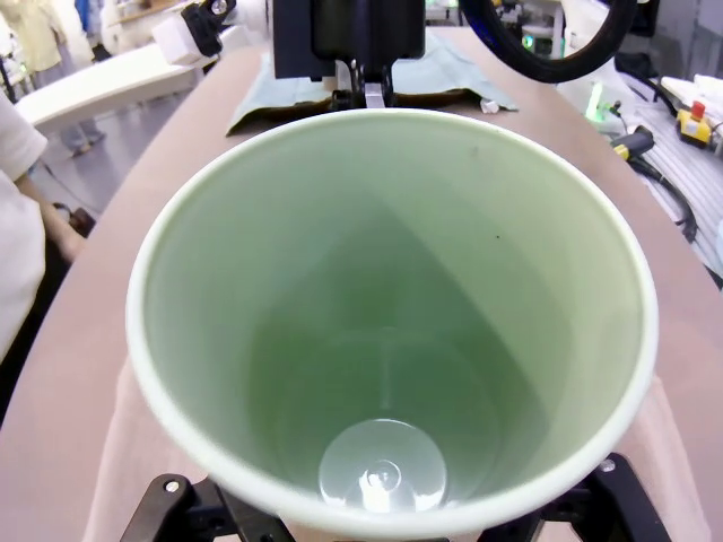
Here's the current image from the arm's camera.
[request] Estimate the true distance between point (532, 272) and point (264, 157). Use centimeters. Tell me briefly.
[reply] I get 8.0 centimeters.
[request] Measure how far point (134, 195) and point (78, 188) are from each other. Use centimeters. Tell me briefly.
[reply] It comes to 241.9 centimeters.
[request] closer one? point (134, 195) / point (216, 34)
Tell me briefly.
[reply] The nearer one is point (216, 34).
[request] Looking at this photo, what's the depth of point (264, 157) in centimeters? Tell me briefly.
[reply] 10.6 centimeters or so.
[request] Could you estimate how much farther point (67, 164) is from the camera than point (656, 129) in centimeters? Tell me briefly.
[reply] 175.1 centimeters more distance.
